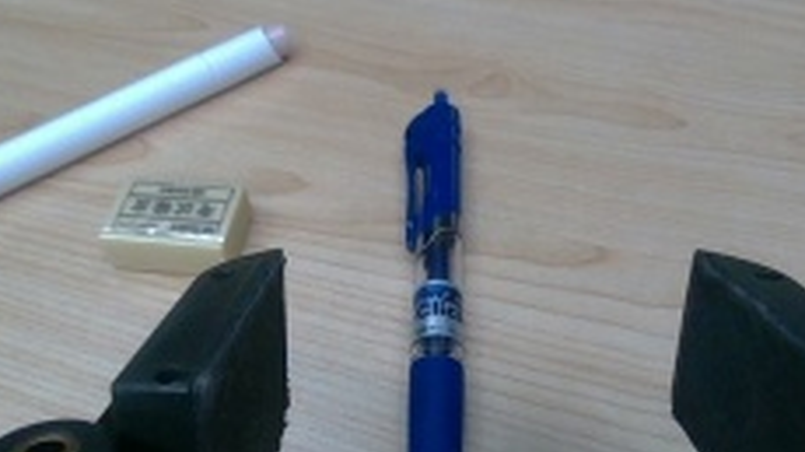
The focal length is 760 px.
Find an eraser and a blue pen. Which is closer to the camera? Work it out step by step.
Eraser: at (176, 229), depth ≈ 18.5 cm
Blue pen: at (432, 134), depth ≈ 20.8 cm
Comparison: 18.5 < 20.8
Closer to the camera: eraser
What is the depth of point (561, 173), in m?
0.21
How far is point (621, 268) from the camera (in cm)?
18.8
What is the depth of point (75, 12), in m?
0.28
